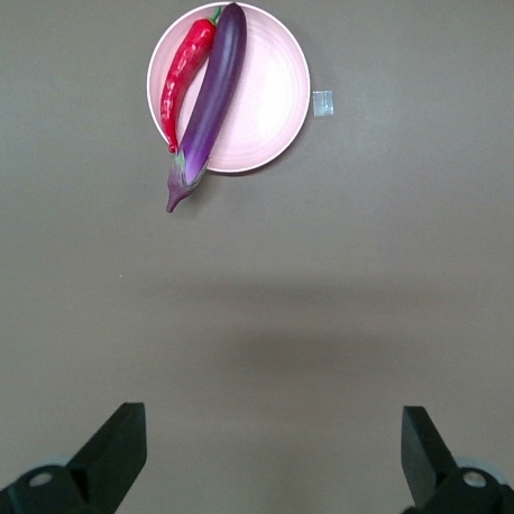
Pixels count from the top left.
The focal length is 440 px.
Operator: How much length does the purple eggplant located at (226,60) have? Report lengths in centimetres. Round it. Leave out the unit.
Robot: 23
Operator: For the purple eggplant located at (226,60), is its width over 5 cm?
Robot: no
